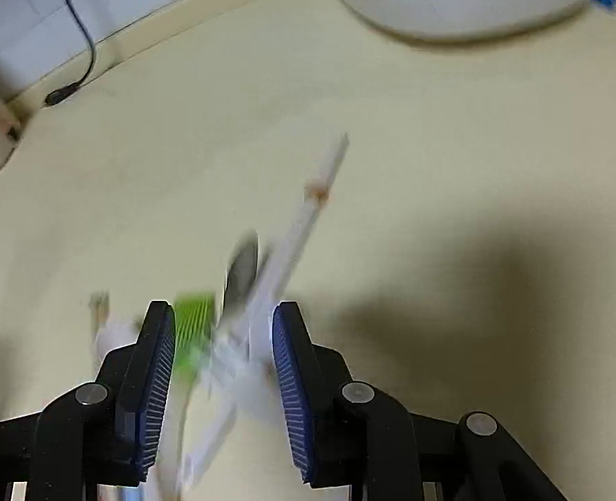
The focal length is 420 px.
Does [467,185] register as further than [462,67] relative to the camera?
No

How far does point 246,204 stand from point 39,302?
0.591ft

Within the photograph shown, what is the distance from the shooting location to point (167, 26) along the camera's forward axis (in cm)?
50.3

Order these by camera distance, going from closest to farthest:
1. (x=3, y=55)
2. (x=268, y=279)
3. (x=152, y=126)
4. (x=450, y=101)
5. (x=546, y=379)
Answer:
(x=546, y=379)
(x=268, y=279)
(x=450, y=101)
(x=152, y=126)
(x=3, y=55)

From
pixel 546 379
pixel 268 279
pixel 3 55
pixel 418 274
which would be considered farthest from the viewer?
pixel 3 55

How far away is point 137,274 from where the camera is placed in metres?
0.257

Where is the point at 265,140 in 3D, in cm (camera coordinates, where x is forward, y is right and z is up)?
(29.6, -3.0, 7.9)

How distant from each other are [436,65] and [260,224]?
178 millimetres

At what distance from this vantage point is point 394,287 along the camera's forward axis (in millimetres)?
197

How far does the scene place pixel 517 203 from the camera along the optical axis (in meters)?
0.198

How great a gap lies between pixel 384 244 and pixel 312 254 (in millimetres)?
39

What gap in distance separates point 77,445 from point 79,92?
60.6 cm

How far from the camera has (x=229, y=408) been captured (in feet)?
0.606

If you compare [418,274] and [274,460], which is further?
[418,274]

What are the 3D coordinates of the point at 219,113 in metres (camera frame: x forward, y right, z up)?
(0.340, -0.074, 0.117)

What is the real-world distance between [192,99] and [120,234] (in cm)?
16.4

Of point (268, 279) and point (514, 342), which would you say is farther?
point (268, 279)

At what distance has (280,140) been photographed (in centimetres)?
29.1

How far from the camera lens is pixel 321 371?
9.2 cm

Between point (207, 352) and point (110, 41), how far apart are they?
51.3 centimetres

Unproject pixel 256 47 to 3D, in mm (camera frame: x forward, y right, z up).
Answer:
(395, -47, 208)

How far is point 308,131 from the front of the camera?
0.939ft

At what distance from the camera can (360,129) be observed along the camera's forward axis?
269 mm
